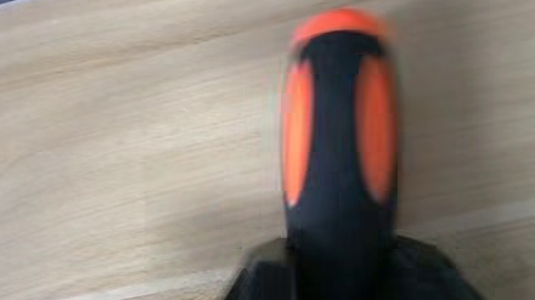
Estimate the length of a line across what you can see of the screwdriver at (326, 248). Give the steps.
Actual span ≈ 1.9 cm
Opposite edges: (291, 248), (386, 248)
Apparent span = 386 - 291 = 95 px
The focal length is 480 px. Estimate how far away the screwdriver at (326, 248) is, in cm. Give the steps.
Depth = focal length * actual span / apparent span = 480 * 1.9 / 95 = 9.6 cm
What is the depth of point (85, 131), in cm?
13.6
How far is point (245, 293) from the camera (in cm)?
8.1
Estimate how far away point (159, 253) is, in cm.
12.3
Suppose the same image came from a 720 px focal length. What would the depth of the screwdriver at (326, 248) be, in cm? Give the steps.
Depth = focal length * actual span / apparent span = 720 * 1.9 / 95 = 14.4 cm
